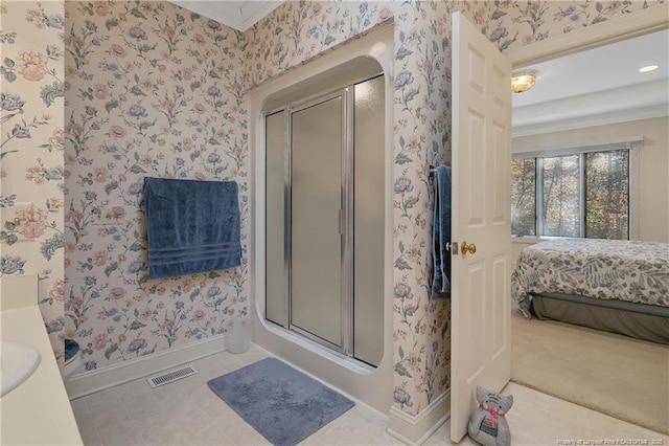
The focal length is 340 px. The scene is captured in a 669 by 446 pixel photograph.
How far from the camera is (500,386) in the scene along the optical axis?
2.11 meters

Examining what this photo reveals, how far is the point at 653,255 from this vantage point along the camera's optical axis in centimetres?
304

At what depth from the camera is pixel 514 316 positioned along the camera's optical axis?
359 cm

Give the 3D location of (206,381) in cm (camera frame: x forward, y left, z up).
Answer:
(228, 85, -105)

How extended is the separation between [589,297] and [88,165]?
4.19m

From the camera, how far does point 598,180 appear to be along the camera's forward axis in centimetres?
504

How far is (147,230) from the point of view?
2.30 metres

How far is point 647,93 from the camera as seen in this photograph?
4.20 m

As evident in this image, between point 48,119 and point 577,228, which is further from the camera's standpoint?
point 577,228

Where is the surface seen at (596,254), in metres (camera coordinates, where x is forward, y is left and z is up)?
(3.24, -2.46, -0.30)

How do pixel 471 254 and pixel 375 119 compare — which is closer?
pixel 471 254

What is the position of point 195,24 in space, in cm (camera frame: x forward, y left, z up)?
(252, 101, 145)

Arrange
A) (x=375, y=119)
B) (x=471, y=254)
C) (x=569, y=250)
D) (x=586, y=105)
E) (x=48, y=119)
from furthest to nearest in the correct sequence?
(x=586, y=105), (x=569, y=250), (x=375, y=119), (x=471, y=254), (x=48, y=119)

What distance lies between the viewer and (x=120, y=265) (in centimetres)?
226

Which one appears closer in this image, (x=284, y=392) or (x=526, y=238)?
(x=284, y=392)

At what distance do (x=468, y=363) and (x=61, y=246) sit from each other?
191 centimetres

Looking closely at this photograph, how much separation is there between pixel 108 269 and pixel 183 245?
47 cm

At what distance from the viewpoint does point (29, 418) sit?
0.62 meters

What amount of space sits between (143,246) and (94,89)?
40.3 inches

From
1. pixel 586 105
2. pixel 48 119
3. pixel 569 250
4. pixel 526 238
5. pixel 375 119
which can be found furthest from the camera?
pixel 526 238

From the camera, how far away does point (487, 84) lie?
73.1 inches

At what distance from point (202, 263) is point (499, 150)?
2.15 meters

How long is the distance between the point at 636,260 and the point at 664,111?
2.86 m
